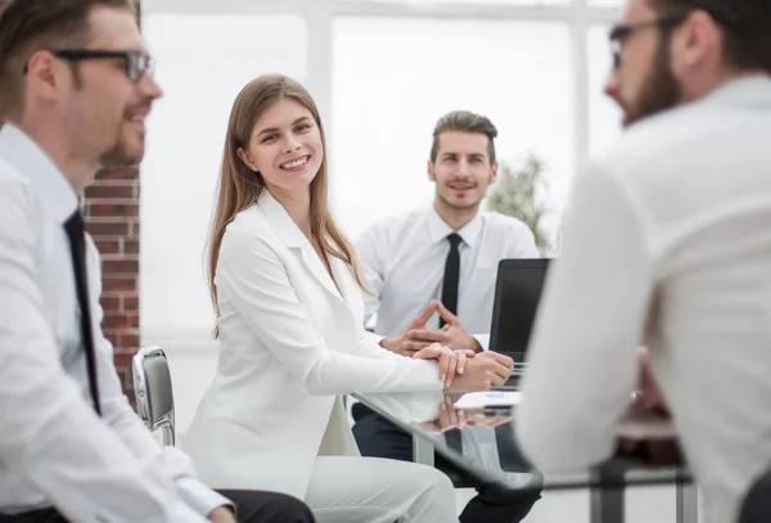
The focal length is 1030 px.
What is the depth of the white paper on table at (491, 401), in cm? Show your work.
Endpoints: (455, 402), (520, 399)
Physical size ≈ 14.4 cm
Size in the image = √((520 − 455)² + (402 − 399)²) = 65 px
Distance = focal length × physical size ÷ size in the image = 1030 × 14.4 ÷ 65 = 228.2 cm
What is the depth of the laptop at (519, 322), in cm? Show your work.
Endpoints: (540, 258), (507, 386)
Physical size ≈ 38.2 cm
Size in the image = √((540 − 507)² + (386 − 258)²) = 132 px
Distance = focal length × physical size ÷ size in the image = 1030 × 38.2 ÷ 132 = 298.1 cm
